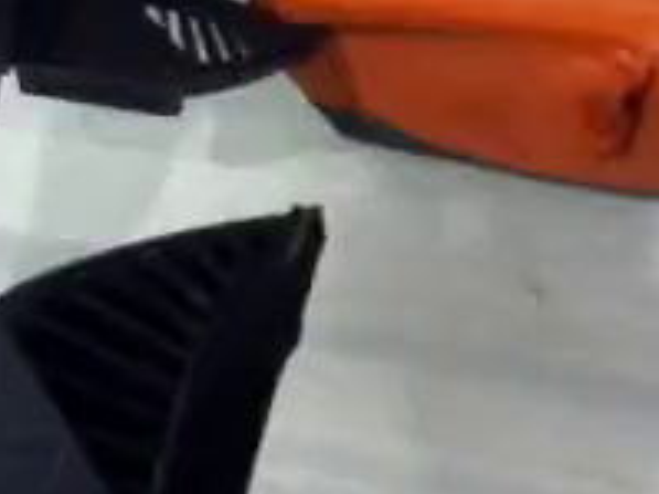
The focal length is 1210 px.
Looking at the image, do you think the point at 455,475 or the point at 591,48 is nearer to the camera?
the point at 591,48

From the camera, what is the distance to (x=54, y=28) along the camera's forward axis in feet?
1.320

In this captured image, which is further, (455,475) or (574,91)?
(455,475)

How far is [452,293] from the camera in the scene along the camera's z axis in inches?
18.97

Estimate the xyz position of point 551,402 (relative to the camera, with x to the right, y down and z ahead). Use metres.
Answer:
(0.083, 0.059, 0.456)

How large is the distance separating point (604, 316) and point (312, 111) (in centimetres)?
15.8

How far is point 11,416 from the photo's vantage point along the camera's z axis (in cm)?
13.7

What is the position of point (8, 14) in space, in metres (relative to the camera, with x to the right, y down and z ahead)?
(-0.095, -0.071, 0.389)

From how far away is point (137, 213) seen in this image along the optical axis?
22.37 inches

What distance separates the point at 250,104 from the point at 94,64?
144mm

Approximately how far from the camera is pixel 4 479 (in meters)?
0.129

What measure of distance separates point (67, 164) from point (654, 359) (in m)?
0.294

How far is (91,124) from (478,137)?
225mm

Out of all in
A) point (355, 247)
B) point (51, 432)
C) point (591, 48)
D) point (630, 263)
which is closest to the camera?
point (51, 432)

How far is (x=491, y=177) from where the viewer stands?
1.565 ft

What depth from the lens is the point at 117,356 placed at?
153mm

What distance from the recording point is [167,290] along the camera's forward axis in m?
0.166

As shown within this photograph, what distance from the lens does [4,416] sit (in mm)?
137

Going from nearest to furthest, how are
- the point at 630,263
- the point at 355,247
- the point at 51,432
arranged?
the point at 51,432 < the point at 630,263 < the point at 355,247

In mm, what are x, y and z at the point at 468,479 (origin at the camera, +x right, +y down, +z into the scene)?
(54, 88, 472)

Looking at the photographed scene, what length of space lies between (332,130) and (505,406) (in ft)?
0.452

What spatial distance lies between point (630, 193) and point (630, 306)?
0.042 metres
